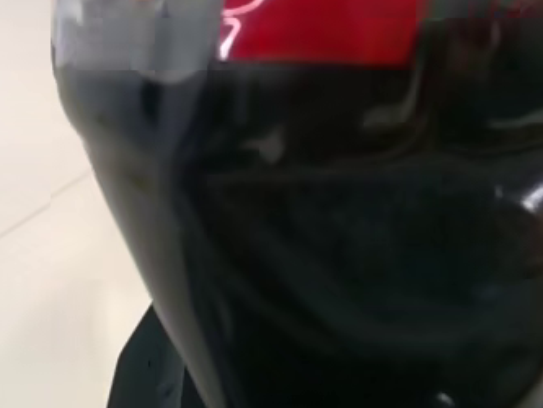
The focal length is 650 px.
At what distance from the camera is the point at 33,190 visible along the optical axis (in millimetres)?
288

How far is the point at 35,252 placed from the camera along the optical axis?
0.250 m

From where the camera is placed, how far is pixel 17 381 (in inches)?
7.84

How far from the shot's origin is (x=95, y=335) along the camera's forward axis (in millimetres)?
212
